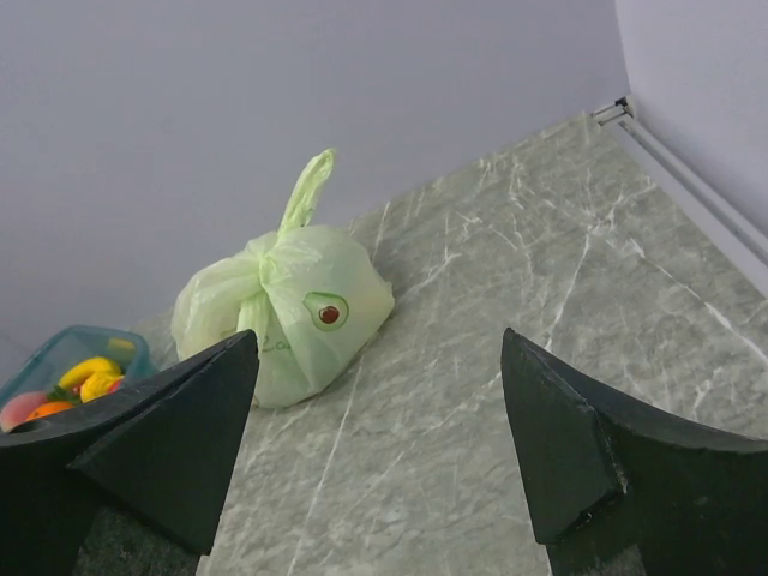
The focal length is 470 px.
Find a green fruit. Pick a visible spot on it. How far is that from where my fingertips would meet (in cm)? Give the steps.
Where the fingertips would meet: pixel (376, 344), depth ≈ 14.9 cm
Green fruit: pixel (329, 309), depth ≈ 52.0 cm
Ahead = object depth - fingertip depth = 52.0 - 14.9 = 37.1 cm
Right of the fingertips ≈ -6.5 cm
Down from the fingertips ≈ 0.7 cm
Total distance = √(ahead² + right² + down²) = √(37.1² + (-6.5)² + 0.7²) = 37.7 cm
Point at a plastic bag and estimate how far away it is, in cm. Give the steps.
Pixel: (305, 287)
Edges: (247, 245), (354, 353)
Size in pixels = √((354 - 247)² + (353 - 245)²) = 152 px
Actual size ≈ 18.6 cm
Depth = focal length × actual size / size in pixels = 470 × 18.6 / 152 = 57.5 cm
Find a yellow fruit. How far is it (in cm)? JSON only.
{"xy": [94, 365], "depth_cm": 79.7}
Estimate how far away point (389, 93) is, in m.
0.664
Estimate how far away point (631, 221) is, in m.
0.512
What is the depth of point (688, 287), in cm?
43.0
